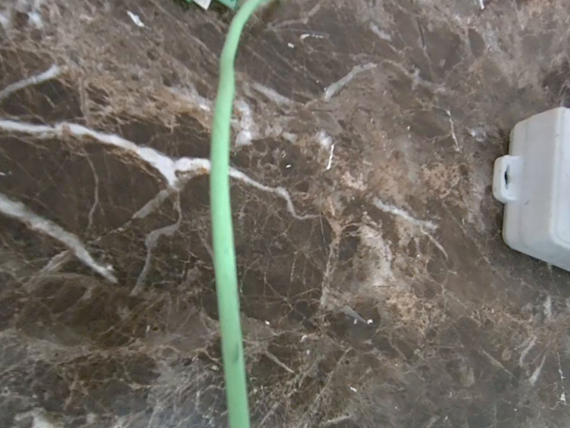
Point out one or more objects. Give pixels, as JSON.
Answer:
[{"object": "green cable", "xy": [223, 214]}]

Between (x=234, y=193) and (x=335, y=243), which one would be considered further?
(x=335, y=243)

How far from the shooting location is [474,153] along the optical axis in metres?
0.246

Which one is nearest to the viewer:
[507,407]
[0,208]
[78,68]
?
[0,208]

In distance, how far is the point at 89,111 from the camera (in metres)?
0.134

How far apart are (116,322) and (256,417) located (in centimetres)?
7.2

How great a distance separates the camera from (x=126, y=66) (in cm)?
14.4

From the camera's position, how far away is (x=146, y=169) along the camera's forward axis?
0.142 meters

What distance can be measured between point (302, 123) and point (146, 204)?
85 mm

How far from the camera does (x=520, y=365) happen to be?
24.3 cm

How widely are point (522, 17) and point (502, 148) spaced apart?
9.6 centimetres

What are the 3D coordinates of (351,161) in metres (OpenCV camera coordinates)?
(0.032, -0.024, 0.196)

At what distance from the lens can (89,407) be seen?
117 millimetres

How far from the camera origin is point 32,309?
114mm

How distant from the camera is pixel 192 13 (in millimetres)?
162

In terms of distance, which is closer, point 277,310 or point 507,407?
point 277,310

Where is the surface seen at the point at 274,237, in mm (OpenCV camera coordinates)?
(-6, 11, 166)
